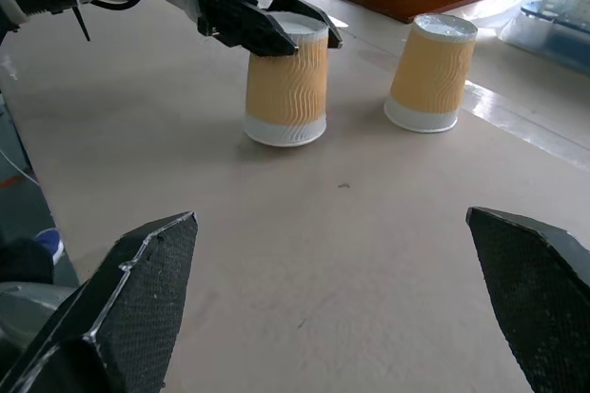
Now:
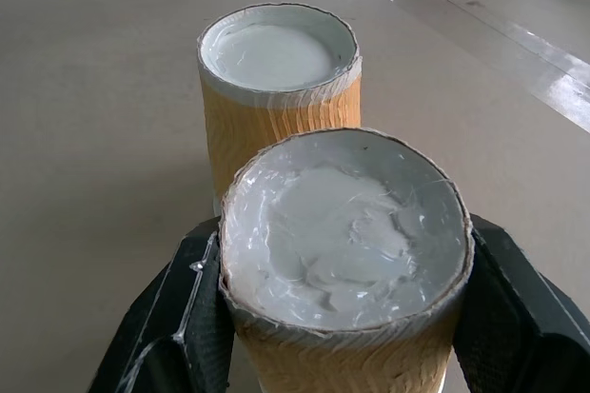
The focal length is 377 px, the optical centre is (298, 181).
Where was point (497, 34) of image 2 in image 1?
hidden
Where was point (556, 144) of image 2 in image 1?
[464, 118]
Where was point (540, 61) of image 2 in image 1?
hidden
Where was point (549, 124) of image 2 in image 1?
[459, 109]
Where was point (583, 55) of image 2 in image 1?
[473, 75]
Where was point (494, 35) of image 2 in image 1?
hidden
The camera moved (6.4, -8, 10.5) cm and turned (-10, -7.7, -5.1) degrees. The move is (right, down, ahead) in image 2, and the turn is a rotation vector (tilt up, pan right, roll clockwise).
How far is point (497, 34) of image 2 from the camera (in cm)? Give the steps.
Match in image 1: hidden, so can't triangulate
Estimated depth ≈ 27.2 cm
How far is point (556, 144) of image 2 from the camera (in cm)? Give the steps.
Match in image 1: (464, 118)
Lens distortion: small
Corrected for the turn = (464, 118) rotated by (10, 7.7, 5.1) degrees = (547, 60)
Disparity in y = 60 - 144 = -84 px
Pixels from centre = 60 - 181 = -121 px
Depth = (focal length * move down - pixels from centre * move ahead) / disparity = (377 * (-8) - (-121) * 10.5) / (-84) = (-3016 - (-1270.5)) / (-84) = -1745.5 / (-84) = 20.8 cm
